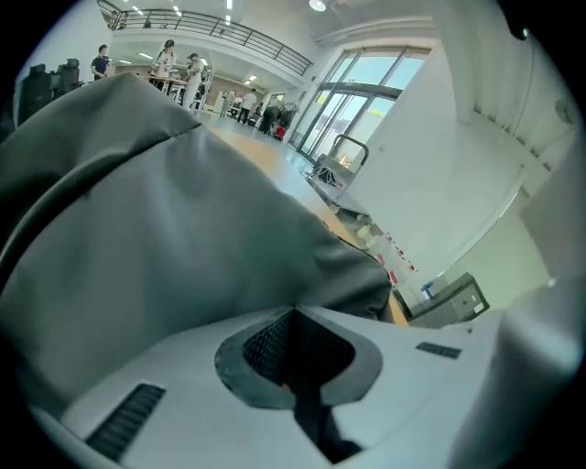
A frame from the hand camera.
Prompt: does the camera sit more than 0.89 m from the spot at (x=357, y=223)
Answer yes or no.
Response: yes

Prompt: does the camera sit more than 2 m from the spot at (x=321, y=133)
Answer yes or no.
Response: yes

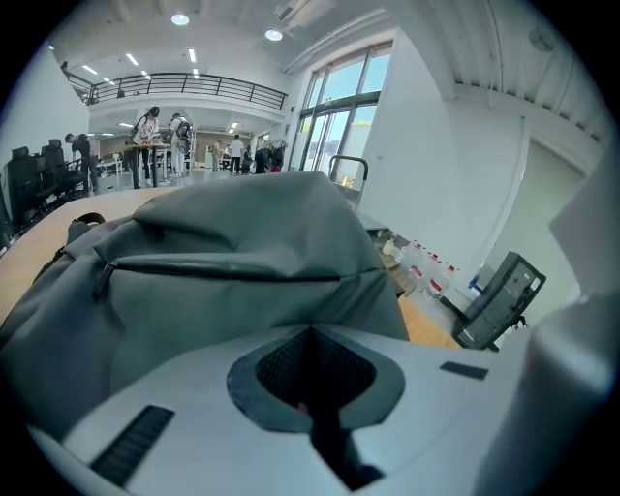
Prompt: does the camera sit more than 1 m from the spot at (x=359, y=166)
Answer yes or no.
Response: yes

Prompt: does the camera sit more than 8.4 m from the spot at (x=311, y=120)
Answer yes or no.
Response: no

